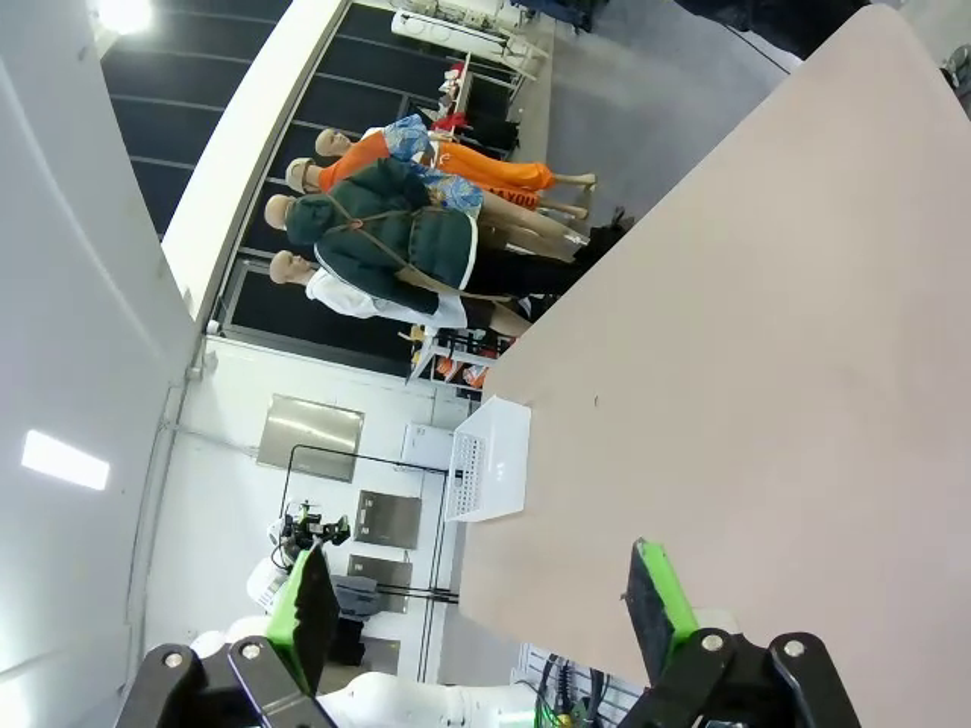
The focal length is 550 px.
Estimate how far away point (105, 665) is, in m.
2.78
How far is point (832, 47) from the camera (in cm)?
39.0
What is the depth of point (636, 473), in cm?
63.2
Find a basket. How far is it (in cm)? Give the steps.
Pixel: (493, 457)
Endpoints: (484, 521), (493, 398)
Size in pixels = √((493 - 484)² + (521 - 398)²) = 123 px
Real size ≈ 25.2 cm
Distance from the camera = focal length · real size / size in pixels = 550 · 25.2 / 123 = 112.7 cm
